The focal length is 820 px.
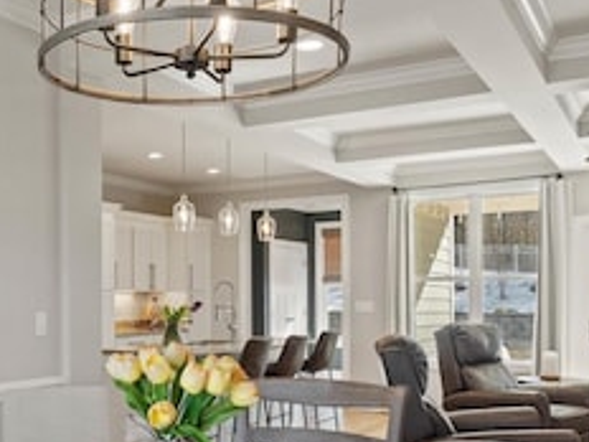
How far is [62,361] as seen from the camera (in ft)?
12.3

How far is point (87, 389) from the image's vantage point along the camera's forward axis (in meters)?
3.43

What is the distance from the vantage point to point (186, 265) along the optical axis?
907 cm

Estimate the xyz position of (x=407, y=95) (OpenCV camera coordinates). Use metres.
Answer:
(0.65, -0.76, 5.37)

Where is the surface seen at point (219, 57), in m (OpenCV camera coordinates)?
(-0.18, -0.38, 1.96)

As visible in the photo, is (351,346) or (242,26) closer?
(242,26)

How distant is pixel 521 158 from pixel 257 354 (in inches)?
143

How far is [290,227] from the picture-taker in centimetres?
1091

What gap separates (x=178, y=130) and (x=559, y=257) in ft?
12.7

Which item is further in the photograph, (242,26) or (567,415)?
(567,415)

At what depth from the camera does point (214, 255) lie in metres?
9.57

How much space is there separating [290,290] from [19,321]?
6989mm

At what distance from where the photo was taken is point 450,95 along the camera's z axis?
5.31 metres

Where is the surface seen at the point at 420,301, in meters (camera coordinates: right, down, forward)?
(1.23, 0.84, 8.78)

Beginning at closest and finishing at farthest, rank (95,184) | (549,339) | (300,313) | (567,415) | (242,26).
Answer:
(242,26), (95,184), (567,415), (549,339), (300,313)

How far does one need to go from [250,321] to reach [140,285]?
5.50ft

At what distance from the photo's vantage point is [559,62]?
494cm

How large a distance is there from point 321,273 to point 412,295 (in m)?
2.53

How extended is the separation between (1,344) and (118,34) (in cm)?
188

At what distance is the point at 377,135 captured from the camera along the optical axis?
7382 mm

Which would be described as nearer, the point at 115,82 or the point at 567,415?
the point at 115,82

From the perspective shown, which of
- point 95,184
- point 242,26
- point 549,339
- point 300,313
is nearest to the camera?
point 242,26

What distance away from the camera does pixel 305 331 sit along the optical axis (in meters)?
10.9
